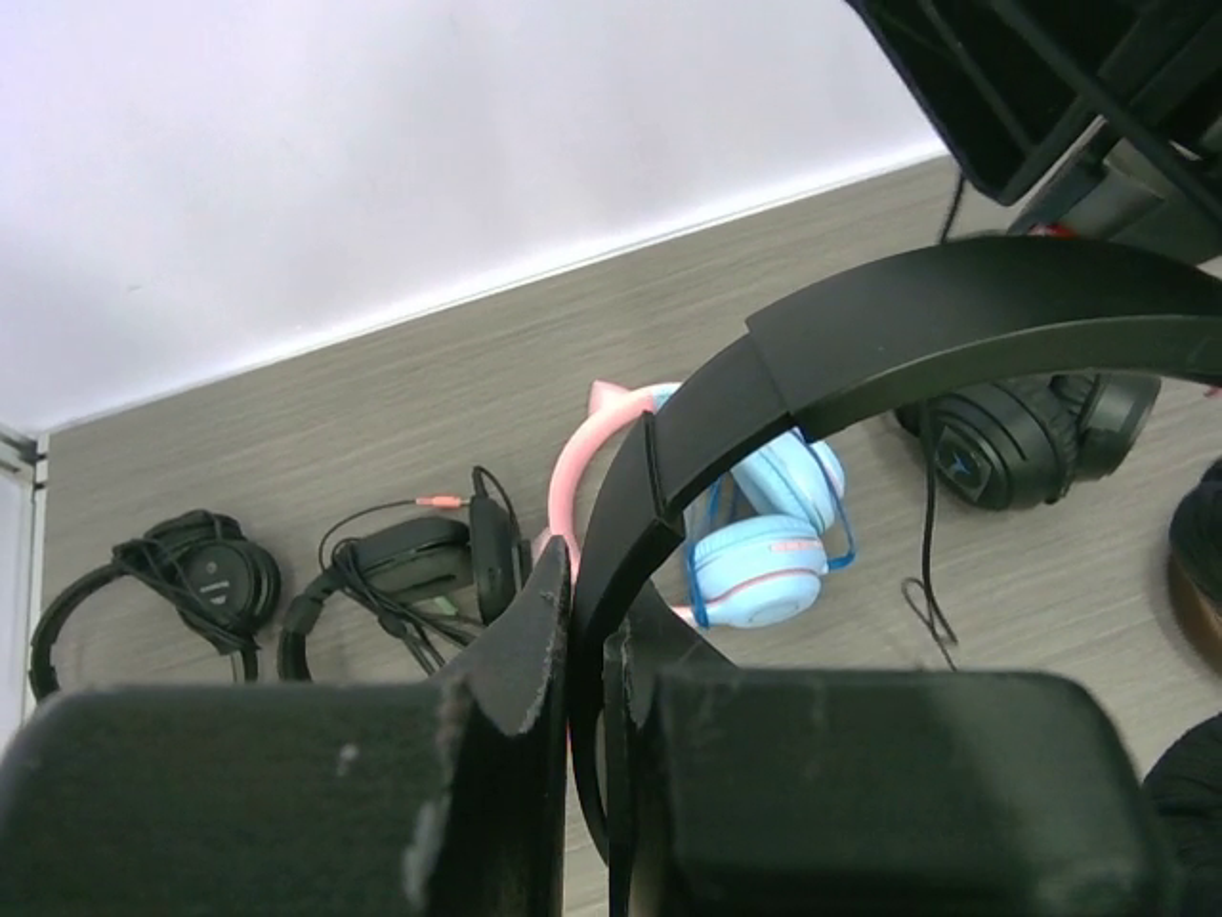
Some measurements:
teleop here, will the earcup located at column 760, row 564 fit between the pads at 50 millimeters open?
Options: Yes | No

No

the depth at the earcup located at column 760, row 564?
Options: 212 millimeters | 461 millimeters

461 millimeters

What's the camera's distance to the headphones located at column 1016, row 440?
Options: 106 millimeters | 453 millimeters | 279 millimeters | 172 millimeters

453 millimeters

How far would I have to move to get from the earcup located at column 760, row 564 to the headphones located at column 1016, row 440 in a straight line?
Options: 173 millimeters | 529 millimeters | 99 millimeters | 302 millimeters

173 millimeters

